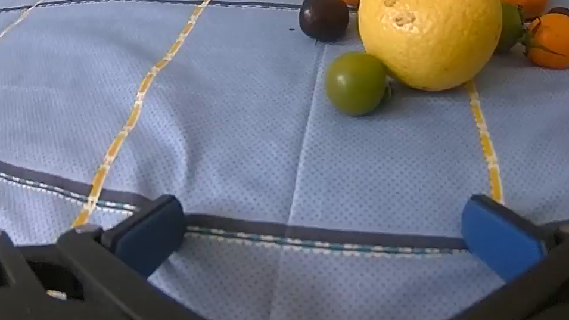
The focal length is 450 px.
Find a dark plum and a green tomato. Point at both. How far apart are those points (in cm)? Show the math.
Dark plum: pixel (323, 16), depth ≈ 23.7 cm
Green tomato: pixel (357, 84), depth ≈ 18.6 cm
Offset in the image plane ≈ 4.1 cm
Depth offset = 23.7 - 18.6 = 5.1 cm
Total distance = sqrt(offset in the image plane^2 + depth offset^2) = sqrt(4.1^2 + 5.1^2) = 6.5 cm
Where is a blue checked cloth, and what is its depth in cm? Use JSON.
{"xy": [80, 76], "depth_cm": 22.0}
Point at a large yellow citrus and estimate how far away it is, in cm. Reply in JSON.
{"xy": [429, 19], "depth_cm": 17.8}
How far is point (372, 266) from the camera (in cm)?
13.8
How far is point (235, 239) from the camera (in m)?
0.147
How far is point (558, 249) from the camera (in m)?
0.085
